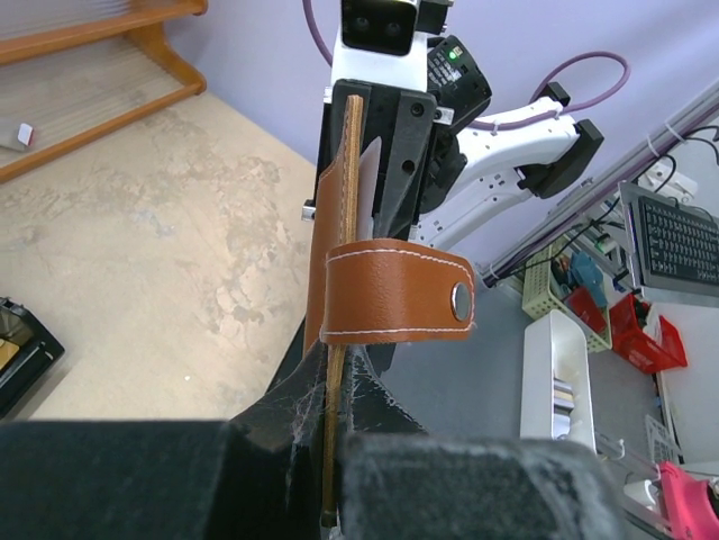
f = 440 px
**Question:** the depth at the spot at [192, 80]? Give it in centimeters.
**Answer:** 83.2 cm.

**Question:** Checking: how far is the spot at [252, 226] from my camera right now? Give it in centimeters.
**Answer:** 74.0 cm.

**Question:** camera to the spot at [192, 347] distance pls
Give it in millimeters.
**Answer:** 574 mm.

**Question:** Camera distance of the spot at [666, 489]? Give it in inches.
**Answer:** 34.5 in.

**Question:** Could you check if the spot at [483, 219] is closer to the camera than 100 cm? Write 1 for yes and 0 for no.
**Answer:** 1

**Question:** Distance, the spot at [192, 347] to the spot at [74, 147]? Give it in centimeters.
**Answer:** 35.3 cm.

